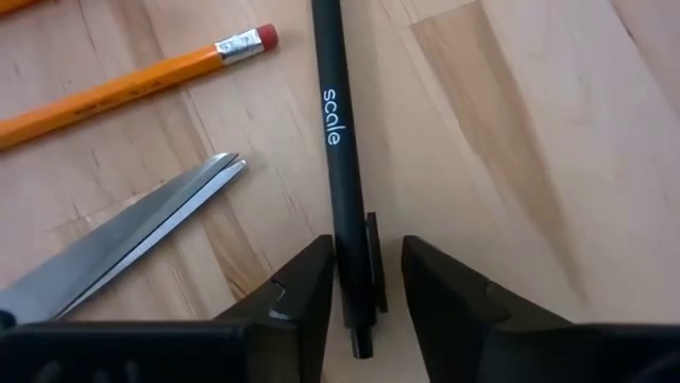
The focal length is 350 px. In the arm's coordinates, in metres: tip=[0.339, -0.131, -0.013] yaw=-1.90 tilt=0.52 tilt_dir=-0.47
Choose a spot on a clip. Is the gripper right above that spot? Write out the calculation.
Clip: pixel (375, 264)
Going straight down, the gripper lands at: (374, 254)
Error right in the picture ≈ 0.000 m
Error up in the picture ≈ -0.003 m
Picture right, in the arm's axes = (cos(yaw), sin(yaw)) = (cos(-1.90), sin(-1.90)) = (-0.323, -0.946)
Picture up, in the arm's axes = (-sin(yaw), cos(yaw)) = (0.946, -0.323)
Move = error right * picture right + error up * picture up = 0.000 * (-0.323, -0.946) + (-0.003) * (0.946, -0.323) = (-0.003, 0.001) m
New position = tip + move = (0.339, -0.131) + (-0.003, 0.001) = (0.336, -0.130) m
Distance to move = sqrt((-0.003)^2 + 0.001^2) = 0.003 m
Lined up (within 0.02 m)? 0.003 < 0.02, so yes
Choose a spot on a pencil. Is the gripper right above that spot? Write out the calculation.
Pencil: pixel (139, 79)
Going straight down, the gripper lands at: (374, 254)
Error right in the picture ≈ -0.072 m
Error up in the picture ≈ 0.052 m
Picture right, in the arm's axes = (cos(yaw), sin(yaw)) = (cos(-1.90), sin(-1.90)) = (-0.323, -0.946)
Picture up, in the arm's axes = (-sin(yaw), cos(yaw)) = (0.946, -0.323)
Move = error right * picture right + error up * picture up = -0.072 * (-0.323, -0.946) + 0.052 * (0.946, -0.323) = (0.072, 0.051) m
New position = tip + move = (0.339, -0.131) + (0.072, 0.051) = (0.411, -0.080) m
Distance to move = sqrt(0.072^2 + 0.051^2) = 0.088 m
Lined up (within 0.02 m)? 0.088 >= 0.02, so no
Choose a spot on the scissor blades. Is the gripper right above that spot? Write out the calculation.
Scissor blades: pixel (126, 234)
Going straight down, the gripper lands at: (374, 254)
Error right in the picture ≈ -0.073 m
Error up in the picture ≈ 0.006 m
Picture right, in the arm's axes = (cos(yaw), sin(yaw)) = (cos(-1.90), sin(-1.90)) = (-0.323, -0.946)
Picture up, in the arm's axes = (-sin(yaw), cos(yaw)) = (0.946, -0.323)
Move = error right * picture right + error up * picture up = -0.073 * (-0.323, -0.946) + 0.006 * (0.946, -0.323) = (0.029, 0.067) m
New position = tip + move = (0.339, -0.131) + (0.029, 0.067) = (0.368, -0.064) m
Distance to move = sqrt(0.029^2 + 0.067^2) = 0.073 m
Lined up (within 0.02 m)? 0.073 >= 0.02, so no
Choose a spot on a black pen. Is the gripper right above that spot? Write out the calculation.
Black pen: pixel (339, 160)
Going straight down, the gripper lands at: (374, 254)
Error right in the picture ≈ -0.012 m
Error up in the picture ≈ 0.028 m
Picture right, in the arm's axes = (cos(yaw), sin(yaw)) = (cos(-1.90), sin(-1.90)) = (-0.323, -0.946)
Picture up, in the arm's axes = (-sin(yaw), cos(yaw)) = (0.946, -0.323)
Move = error right * picture right + error up * picture up = -0.012 * (-0.323, -0.946) + 0.028 * (0.946, -0.323) = (0.030, 0.002) m
New position = tip + move = (0.339, -0.131) + (0.030, 0.002) = (0.369, -0.129) m
Distance to move = sqrt(0.030^2 + 0.002^2) = 0.030 m
Lined up (within 0.02 m)? 0.030 >= 0.02, so no
